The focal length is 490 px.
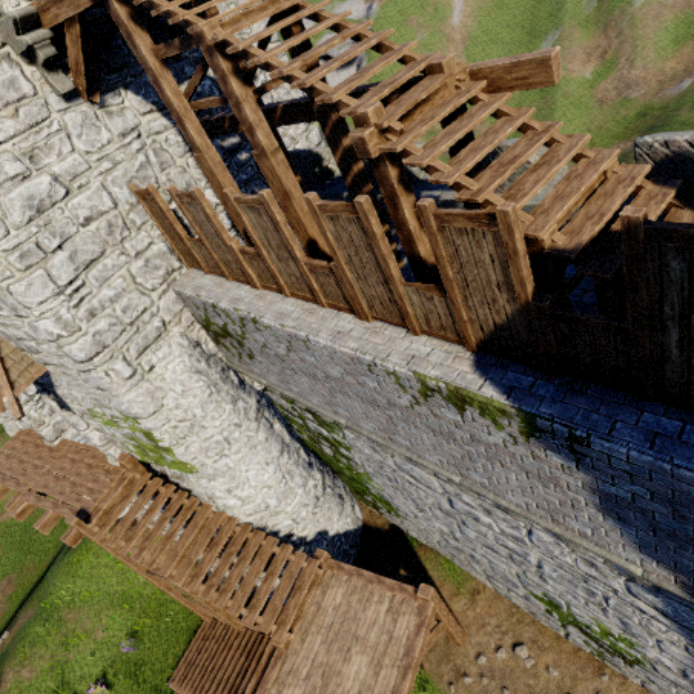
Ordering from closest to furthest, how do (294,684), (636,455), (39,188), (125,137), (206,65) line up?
1. (636,455)
2. (206,65)
3. (39,188)
4. (125,137)
5. (294,684)

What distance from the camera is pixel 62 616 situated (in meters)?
18.4

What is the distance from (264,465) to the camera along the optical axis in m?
13.1

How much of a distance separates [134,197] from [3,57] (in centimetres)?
306

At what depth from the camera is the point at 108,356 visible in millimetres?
10457

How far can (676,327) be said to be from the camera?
3.96m

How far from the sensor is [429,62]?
19.7 feet

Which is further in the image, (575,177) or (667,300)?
(575,177)

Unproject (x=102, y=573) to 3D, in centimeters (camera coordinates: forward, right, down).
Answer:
(1899, -839, 770)

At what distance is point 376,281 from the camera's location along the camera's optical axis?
6606mm

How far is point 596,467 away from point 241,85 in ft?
22.2

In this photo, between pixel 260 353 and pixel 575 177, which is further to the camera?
pixel 260 353

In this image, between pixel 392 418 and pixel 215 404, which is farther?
pixel 215 404

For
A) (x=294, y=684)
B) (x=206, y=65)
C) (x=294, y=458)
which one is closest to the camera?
(x=206, y=65)

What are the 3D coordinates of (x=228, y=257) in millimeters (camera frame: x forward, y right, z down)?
(9601, -2263, -1791)

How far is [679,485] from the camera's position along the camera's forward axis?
4407mm

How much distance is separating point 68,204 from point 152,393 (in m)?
4.22

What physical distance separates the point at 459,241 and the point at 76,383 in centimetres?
969

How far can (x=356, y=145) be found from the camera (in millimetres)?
5701

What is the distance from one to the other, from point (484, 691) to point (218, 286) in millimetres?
11382

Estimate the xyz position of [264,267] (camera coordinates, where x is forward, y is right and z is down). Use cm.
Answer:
(887, -144, -147)

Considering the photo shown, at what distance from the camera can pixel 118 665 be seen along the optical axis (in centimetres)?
1708

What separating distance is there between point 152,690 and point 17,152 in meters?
15.5
